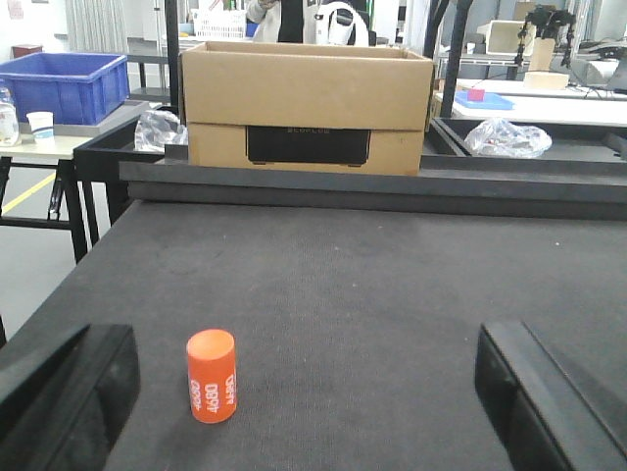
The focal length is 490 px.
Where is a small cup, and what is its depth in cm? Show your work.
Location: (40, 120)
Opposite edges: (39, 112), (41, 142)
Size in the image = √((41 - 39)² + (142 - 112)²) = 30 px
Physical size ≈ 8.8 cm
Depth = focal length × physical size / size in the image = 490 × 8.8 / 30 = 143.7 cm
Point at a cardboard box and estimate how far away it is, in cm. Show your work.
Location: (279, 107)
Opposite edges: (182, 102), (426, 113)
Size in the image = √((426 - 182)² + (113 - 102)²) = 244 px
Physical size ≈ 46.0 cm
Depth = focal length × physical size / size in the image = 490 × 46.0 / 244 = 92.4 cm
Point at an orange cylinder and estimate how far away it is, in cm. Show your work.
Location: (210, 347)
Opposite edges: (210, 330), (213, 422)
Size in the image = √((213 - 210)² + (422 - 330)²) = 92 px
Physical size ≈ 8.9 cm
Depth = focal length × physical size / size in the image = 490 × 8.9 / 92 = 47.4 cm
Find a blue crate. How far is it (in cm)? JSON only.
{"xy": [81, 87], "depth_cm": 150.3}
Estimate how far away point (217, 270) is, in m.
0.751
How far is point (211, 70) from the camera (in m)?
0.889
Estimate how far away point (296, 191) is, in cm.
96.8
